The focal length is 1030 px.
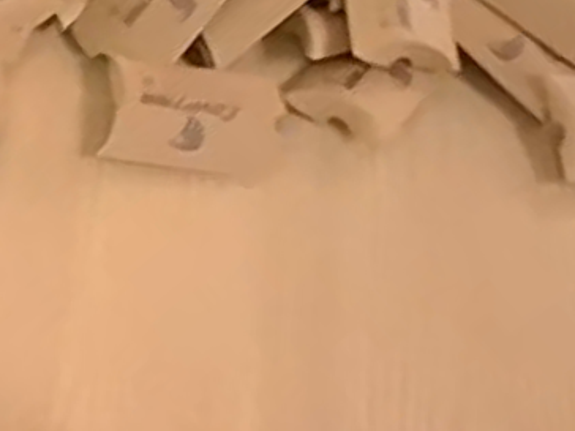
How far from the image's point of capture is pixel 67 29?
52.4 centimetres

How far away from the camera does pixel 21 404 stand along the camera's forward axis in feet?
1.36

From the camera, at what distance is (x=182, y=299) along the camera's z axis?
44.9 cm

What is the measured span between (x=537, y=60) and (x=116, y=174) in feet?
0.72

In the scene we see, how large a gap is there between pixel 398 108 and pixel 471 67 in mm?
46

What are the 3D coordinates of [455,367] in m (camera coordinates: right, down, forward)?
(0.071, 0.064, 0.458)

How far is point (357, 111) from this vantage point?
1.671 feet

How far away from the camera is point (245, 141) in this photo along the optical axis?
19.51 inches

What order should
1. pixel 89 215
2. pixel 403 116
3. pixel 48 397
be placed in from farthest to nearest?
pixel 403 116 > pixel 89 215 > pixel 48 397

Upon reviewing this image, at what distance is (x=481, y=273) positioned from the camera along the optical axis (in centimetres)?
48.2

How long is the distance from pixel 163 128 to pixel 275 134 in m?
0.06

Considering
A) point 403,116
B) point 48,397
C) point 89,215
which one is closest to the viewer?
point 48,397

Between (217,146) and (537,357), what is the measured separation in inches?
6.73

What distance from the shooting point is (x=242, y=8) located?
524 millimetres

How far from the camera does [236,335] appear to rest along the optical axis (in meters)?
0.45

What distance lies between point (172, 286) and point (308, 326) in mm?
61

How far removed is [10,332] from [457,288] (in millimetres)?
198

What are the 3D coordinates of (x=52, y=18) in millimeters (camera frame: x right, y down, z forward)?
(-122, -102, 523)

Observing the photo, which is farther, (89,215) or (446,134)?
(446,134)

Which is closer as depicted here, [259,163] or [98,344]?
[98,344]

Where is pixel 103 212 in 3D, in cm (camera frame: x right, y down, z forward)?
(-8.4, -0.1, 46.9)

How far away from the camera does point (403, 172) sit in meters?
0.50

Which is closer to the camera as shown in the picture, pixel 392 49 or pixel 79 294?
pixel 79 294
